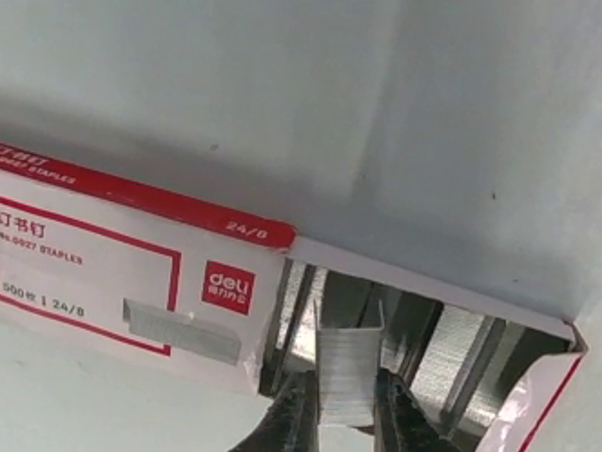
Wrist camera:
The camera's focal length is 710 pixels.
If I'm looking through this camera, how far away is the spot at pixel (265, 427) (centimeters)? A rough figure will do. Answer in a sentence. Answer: Seen from the camera, the spot at pixel (265, 427) lies at a depth of 11 centimeters.
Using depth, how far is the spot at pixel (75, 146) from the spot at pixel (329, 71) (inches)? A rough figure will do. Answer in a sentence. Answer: The estimated distance from the spot at pixel (329, 71) to the spot at pixel (75, 146) is 2 inches.
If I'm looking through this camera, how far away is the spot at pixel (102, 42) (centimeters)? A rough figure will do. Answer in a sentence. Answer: The spot at pixel (102, 42) has a depth from the camera of 14 centimeters.
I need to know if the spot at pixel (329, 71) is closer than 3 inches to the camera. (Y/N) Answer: N
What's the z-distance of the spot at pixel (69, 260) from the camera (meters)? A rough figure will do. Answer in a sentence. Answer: From the lens, the spot at pixel (69, 260) is about 0.15 meters away.
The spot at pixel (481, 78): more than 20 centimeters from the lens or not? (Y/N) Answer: N
